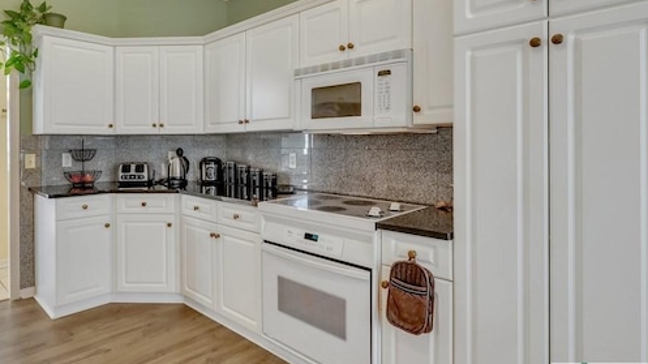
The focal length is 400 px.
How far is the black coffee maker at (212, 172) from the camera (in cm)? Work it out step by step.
Endpoints: (211, 156), (211, 185)
Physical size ≈ 25.8 cm
Size in the image = 185 - 156 = 29 px
Distance from the camera = focal length * physical size / size in the image = 400 * 25.8 / 29 = 355.9 cm
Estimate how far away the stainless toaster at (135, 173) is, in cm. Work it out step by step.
Endpoints: (117, 175), (153, 175)
Physical size ≈ 31.2 cm
Size in the image = 153 - 117 = 36 px
Distance from the camera = focal length * physical size / size in the image = 400 * 31.2 / 36 = 346.7 cm
